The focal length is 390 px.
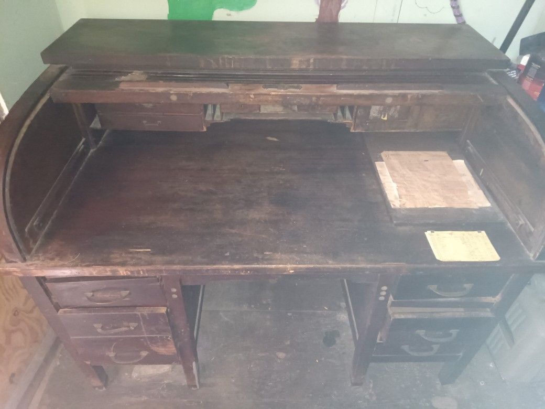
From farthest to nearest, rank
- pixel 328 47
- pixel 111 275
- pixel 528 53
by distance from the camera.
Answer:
1. pixel 528 53
2. pixel 328 47
3. pixel 111 275

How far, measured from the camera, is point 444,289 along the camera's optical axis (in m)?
1.12

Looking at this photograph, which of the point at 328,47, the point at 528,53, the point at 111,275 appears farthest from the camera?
the point at 528,53

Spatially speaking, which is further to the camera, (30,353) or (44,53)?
(30,353)

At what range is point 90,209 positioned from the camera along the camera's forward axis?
1086 millimetres

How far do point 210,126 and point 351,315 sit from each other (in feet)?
2.91

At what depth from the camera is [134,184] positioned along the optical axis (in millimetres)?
1171

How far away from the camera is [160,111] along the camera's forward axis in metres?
1.31

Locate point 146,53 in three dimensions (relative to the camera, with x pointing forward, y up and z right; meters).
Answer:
(1.11, 0.43, -0.35)

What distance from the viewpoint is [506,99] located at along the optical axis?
1.13 metres

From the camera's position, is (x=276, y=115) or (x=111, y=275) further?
(x=276, y=115)

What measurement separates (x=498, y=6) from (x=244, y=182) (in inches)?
43.8

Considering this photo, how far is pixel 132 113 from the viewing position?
1312 millimetres

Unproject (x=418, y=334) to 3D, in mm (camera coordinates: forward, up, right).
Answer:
(1241, -409, 462)

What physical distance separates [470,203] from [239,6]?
1.01m

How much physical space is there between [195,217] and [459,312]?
833 mm

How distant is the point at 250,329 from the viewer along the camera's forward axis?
5.58ft

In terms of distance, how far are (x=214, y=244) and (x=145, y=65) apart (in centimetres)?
54

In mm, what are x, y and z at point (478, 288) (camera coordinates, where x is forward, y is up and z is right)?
(1128, -241, 590)

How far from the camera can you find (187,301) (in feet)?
4.15

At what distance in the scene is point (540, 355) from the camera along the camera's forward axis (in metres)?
1.41

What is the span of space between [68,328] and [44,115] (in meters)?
0.62

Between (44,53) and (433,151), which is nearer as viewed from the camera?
(44,53)
